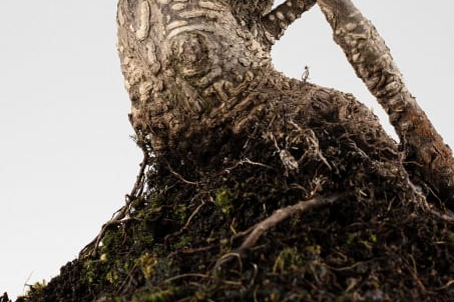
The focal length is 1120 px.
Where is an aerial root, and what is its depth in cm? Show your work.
Position in the image: (275, 222)
Edges: (213, 267), (341, 193)
Span in pixels = √((341 - 213)² + (267 - 193)²) = 148 px
Physical span ≈ 4.3 cm
Depth = focal length × physical span / span in pixels = 1120 × 4.3 / 148 = 32.5 cm
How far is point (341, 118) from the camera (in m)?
0.362
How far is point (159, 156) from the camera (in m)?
0.383
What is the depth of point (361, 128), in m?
0.360
